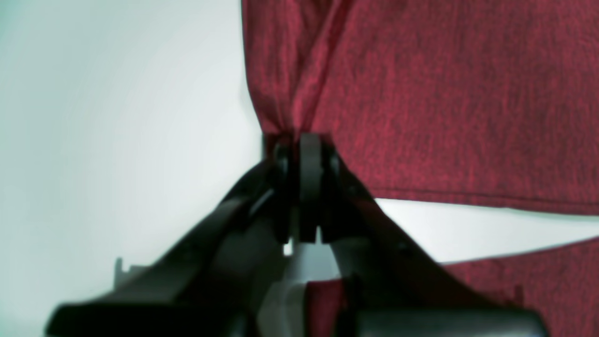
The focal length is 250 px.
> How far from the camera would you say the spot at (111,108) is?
0.140 metres, roughly.
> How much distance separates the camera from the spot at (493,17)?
The depth is 0.135 metres.
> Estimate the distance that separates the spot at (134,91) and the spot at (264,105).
I get 0.077 metres.
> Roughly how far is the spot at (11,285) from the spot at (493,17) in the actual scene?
It comes to 0.292 metres.
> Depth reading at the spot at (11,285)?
I'd say 0.128 metres.
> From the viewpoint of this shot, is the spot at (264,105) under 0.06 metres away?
No.
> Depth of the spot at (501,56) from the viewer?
It's about 0.135 metres away.
